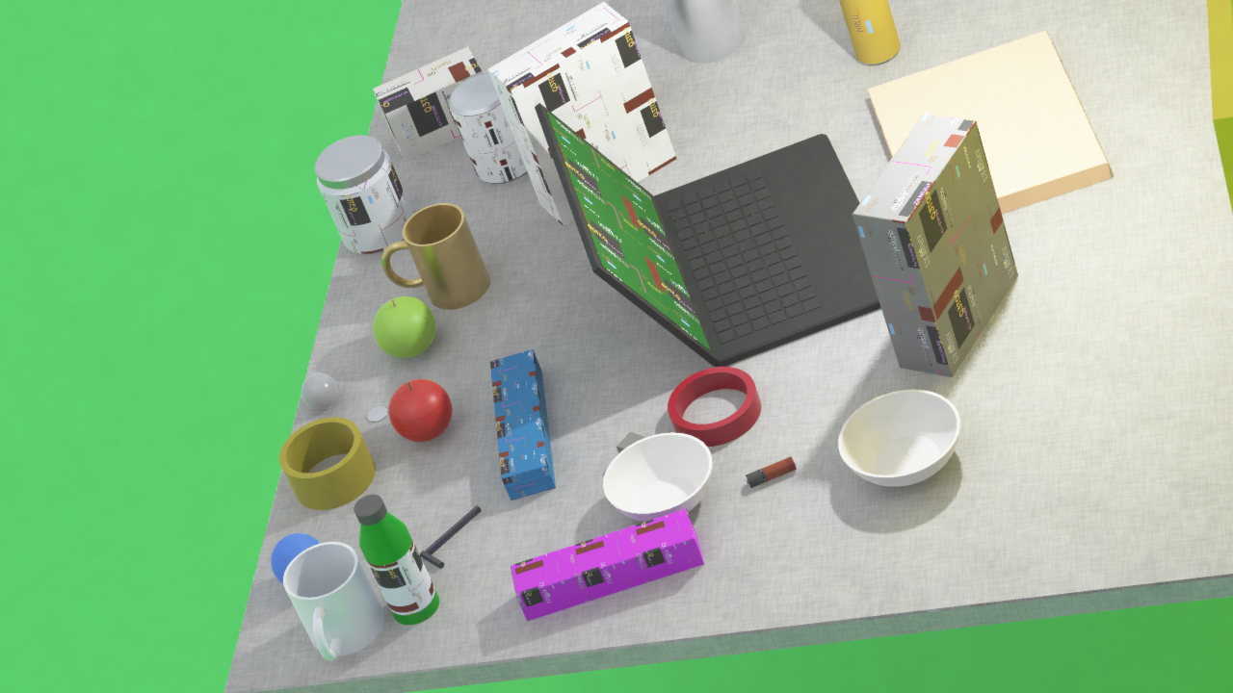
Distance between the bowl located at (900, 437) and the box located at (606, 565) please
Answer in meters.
0.32
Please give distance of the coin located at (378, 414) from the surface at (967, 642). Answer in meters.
0.92
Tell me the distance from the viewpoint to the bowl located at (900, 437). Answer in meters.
3.22
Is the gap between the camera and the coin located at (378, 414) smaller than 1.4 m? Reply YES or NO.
NO
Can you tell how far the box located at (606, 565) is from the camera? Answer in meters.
3.15
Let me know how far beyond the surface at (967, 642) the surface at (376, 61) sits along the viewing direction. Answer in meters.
1.34
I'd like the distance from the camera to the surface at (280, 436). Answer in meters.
4.69
